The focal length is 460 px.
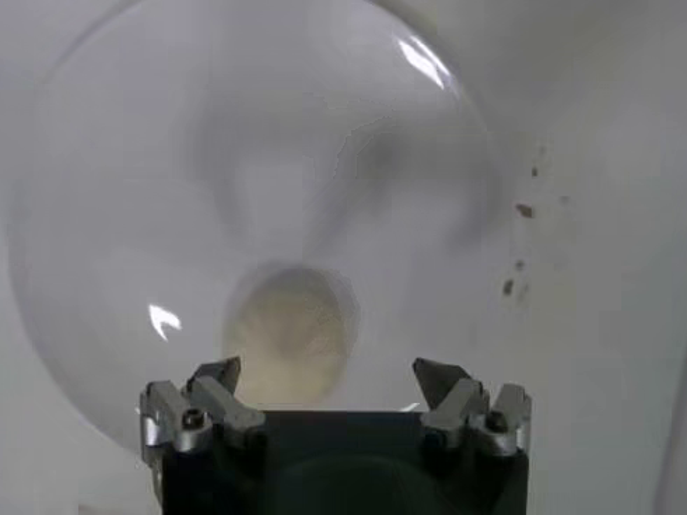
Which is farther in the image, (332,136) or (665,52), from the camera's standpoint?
(665,52)

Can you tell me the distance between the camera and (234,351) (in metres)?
0.304

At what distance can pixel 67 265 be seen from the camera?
27.8 centimetres

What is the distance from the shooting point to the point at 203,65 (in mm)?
283

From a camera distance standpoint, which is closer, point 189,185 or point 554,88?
point 189,185

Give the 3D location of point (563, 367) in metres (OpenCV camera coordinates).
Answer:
(0.160, 0.080, 0.347)

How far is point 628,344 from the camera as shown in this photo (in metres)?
0.355

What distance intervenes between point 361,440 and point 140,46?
0.258m

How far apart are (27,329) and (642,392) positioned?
440 mm

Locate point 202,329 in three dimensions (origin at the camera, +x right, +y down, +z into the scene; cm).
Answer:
(-9.5, 4.8, 30.0)

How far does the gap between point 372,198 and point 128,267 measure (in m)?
0.169

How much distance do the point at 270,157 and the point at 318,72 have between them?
6.3 centimetres

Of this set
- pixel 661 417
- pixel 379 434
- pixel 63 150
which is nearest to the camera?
pixel 379 434

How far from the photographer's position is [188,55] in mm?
279

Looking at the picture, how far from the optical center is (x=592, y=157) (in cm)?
34.2

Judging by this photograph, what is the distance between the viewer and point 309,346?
312 millimetres

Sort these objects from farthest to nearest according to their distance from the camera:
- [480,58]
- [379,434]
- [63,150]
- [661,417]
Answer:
[661,417] > [480,58] > [63,150] > [379,434]

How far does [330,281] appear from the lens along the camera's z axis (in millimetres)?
313

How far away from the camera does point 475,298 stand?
0.332 m

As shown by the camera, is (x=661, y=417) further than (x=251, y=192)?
Yes

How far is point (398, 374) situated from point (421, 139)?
16.2cm

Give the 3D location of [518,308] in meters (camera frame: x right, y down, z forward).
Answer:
(0.125, 0.037, 0.338)

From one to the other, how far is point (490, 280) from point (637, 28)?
207mm
